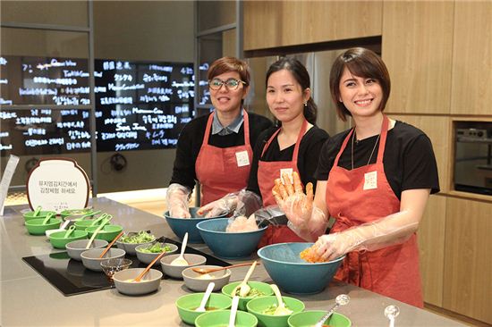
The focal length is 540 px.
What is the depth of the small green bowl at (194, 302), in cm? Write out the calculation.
Edges: (181, 320), (230, 297)
Physical size parallel to the image plane ≈ 14.4 cm
Size in pixels = √((230 - 181)² + (320 - 297)²) = 54 px
Distance = focal length · physical size / size in pixels = 540 · 14.4 / 54 = 144.0 cm
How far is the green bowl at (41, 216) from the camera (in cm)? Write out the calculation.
Edges: (23, 217), (55, 212)
Physical size parallel to the image plane ≈ 15.0 cm
Size in pixels = √((55 - 23)² + (217 - 212)²) = 32 px
Distance = focal length · physical size / size in pixels = 540 · 15.0 / 32 = 253.1 cm
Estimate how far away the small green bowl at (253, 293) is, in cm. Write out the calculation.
Edges: (221, 292), (273, 292)
Physical size parallel to the image plane ≈ 14.7 cm
Size in pixels = 273 - 221 = 52 px
Distance = focal length · physical size / size in pixels = 540 · 14.7 / 52 = 152.7 cm
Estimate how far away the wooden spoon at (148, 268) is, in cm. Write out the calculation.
Edges: (164, 251), (136, 281)
Physical size parallel to the image plane ≈ 12.5 cm
Size in pixels = √((164 - 136)² + (281 - 251)²) = 41 px
Distance = focal length · physical size / size in pixels = 540 · 12.5 / 41 = 164.6 cm
